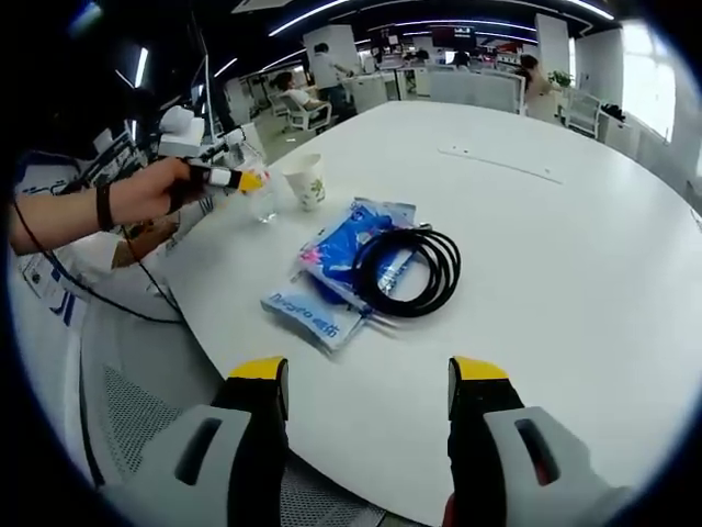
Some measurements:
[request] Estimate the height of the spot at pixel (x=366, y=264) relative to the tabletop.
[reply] 2.9 cm
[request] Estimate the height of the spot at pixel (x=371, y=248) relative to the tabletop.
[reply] 3.1 cm
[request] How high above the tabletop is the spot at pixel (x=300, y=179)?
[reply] 6.9 cm
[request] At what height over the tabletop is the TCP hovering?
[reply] 8.2 cm
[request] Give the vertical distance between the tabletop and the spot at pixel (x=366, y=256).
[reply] 2.9 cm
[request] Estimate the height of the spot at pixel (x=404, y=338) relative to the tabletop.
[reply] 0.0 cm
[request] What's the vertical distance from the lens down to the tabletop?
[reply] 21.4 cm
